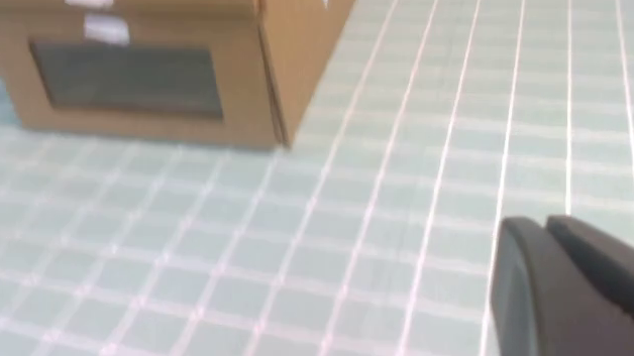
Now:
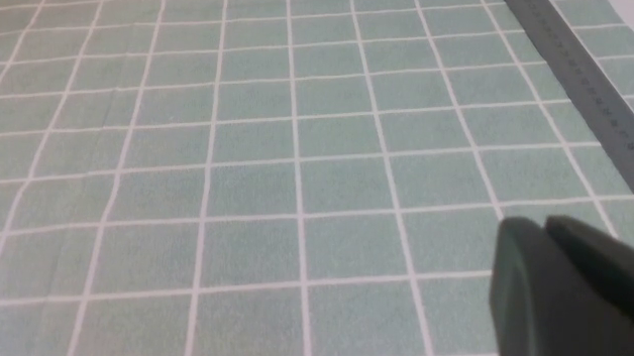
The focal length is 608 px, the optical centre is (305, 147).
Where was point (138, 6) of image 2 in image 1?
[427, 126]
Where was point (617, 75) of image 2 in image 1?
out of view
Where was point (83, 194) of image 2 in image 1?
[381, 321]
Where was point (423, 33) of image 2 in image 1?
out of view
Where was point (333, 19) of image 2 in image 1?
[613, 176]
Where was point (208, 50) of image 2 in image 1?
[488, 190]
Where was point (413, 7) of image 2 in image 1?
out of view
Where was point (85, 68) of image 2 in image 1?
[382, 188]
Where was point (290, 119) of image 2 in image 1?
hidden
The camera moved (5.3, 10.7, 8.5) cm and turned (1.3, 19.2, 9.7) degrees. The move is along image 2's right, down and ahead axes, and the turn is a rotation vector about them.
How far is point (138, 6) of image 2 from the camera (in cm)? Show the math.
In image 1: (427, 126)
Lens distortion: small
Corrected for the turn = (427, 126) rotated by (-1.3, -19.2, -9.7) degrees = (218, 137)
Disparity in y = 137 − 6 = 131 px
Pixels from centre = 137 − 147 = -10 px
Depth = (focal length × move down − pixels from centre × move ahead) / disparity = (608 × 10.7 − (-10) × 8.5) / 131 = (6505.6 − (-85)) / 131 = 6590.6 / 131 = 50.3 cm
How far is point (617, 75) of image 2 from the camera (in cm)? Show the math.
In image 1: out of view, so can't triangulate
Depth ≈ 40.2 cm
